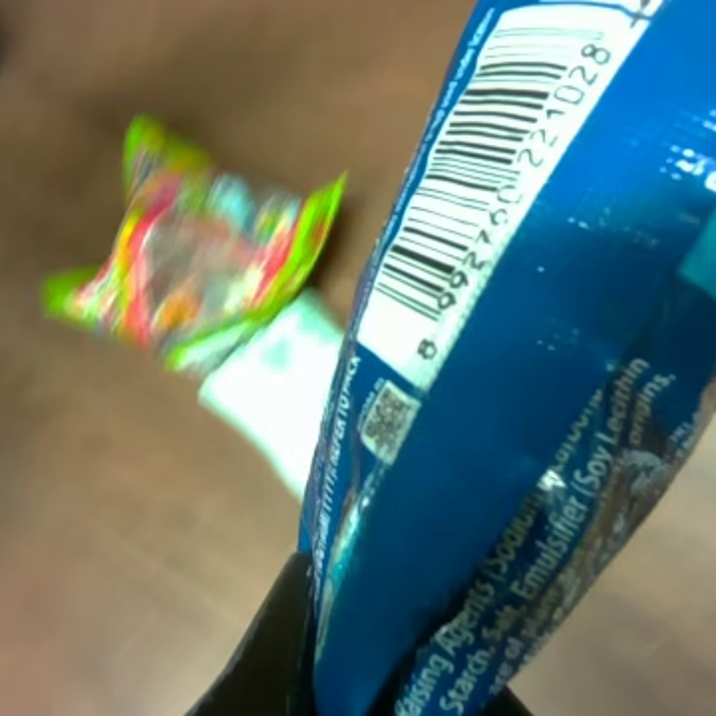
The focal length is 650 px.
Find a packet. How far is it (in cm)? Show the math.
Location: (221, 237)
Edge pixels: (125, 213), (297, 292)
Apparent size = sqrt((297 - 125)^2 + (292 - 213)^2) = 189 px
Physical size: about 10.2 cm
Distance from the camera = focal length * physical size / apparent size = 650 * 10.2 / 189 = 35.1 cm
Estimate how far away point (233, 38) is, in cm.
42.5
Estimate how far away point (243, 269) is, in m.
0.350
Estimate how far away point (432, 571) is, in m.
0.062
